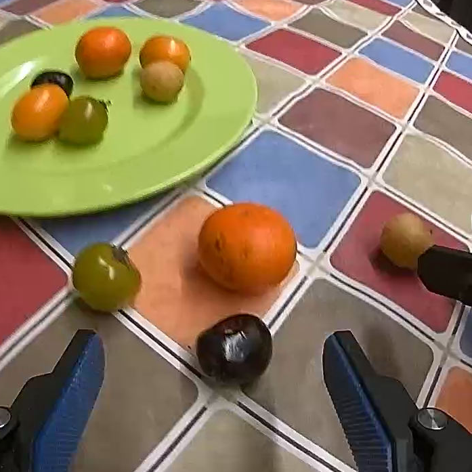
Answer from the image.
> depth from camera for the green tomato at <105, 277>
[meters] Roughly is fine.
0.16 meters
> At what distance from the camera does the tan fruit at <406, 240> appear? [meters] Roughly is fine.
0.18 meters
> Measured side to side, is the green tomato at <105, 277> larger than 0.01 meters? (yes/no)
yes
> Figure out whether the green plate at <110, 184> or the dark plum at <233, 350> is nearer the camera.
the dark plum
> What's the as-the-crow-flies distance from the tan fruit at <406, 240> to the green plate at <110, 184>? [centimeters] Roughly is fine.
14 centimeters
